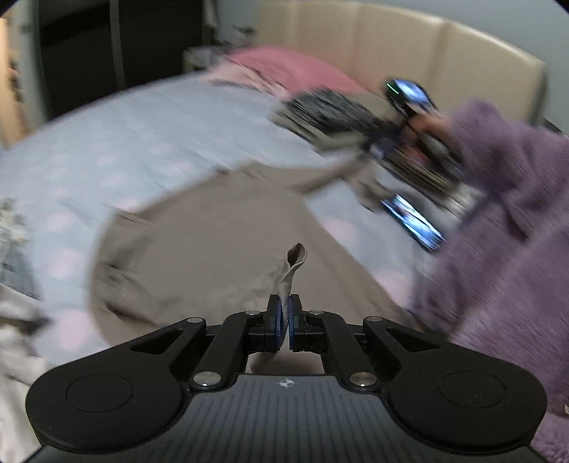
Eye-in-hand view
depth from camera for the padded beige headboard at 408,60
0.911m.

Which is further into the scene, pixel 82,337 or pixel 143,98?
Pixel 143,98.

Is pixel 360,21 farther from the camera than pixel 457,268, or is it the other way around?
Pixel 360,21.

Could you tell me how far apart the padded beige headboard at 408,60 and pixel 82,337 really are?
1.439m.

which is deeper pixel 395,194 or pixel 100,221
Pixel 395,194.

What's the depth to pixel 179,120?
0.872m.

